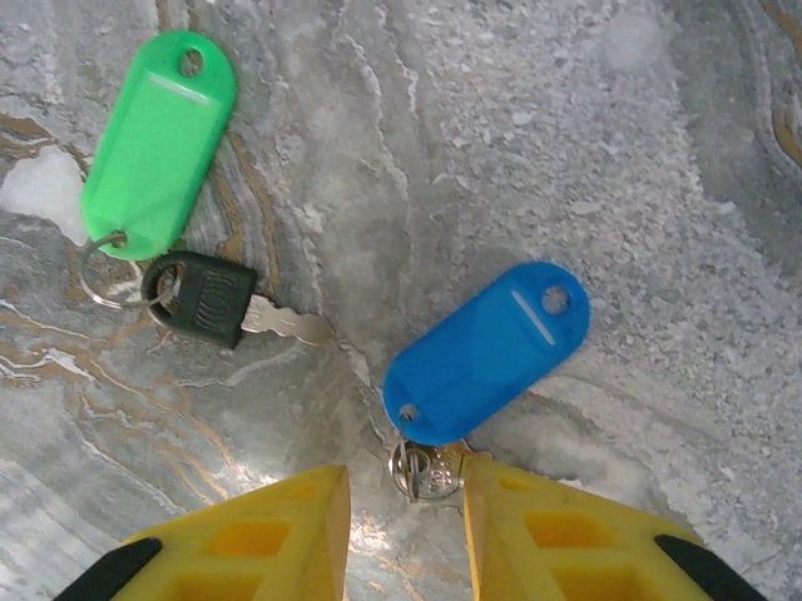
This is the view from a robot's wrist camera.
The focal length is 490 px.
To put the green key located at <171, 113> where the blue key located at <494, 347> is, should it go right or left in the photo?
right
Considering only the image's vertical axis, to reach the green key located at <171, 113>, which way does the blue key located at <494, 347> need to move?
up
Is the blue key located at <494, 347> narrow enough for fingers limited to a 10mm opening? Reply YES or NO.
NO.
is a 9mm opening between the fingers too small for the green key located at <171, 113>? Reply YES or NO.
YES.
